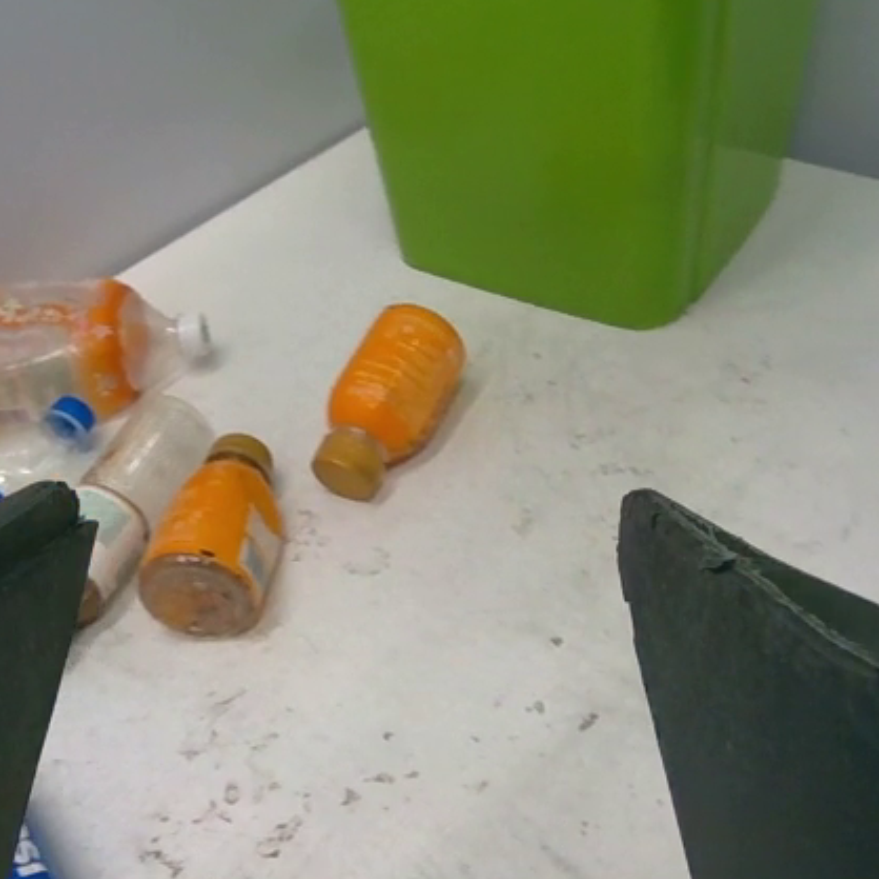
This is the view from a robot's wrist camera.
<question>The white cap at pixel column 194, row 326 would fall on which page of a book spread, left or right, if the image is printed as-is?</question>
<answer>left</answer>
<question>Suppose the white cap at pixel column 194, row 326 gets flicked horizontally so it leaves the picture as soon as possible. Does it go left or right?</question>
<answer>left</answer>
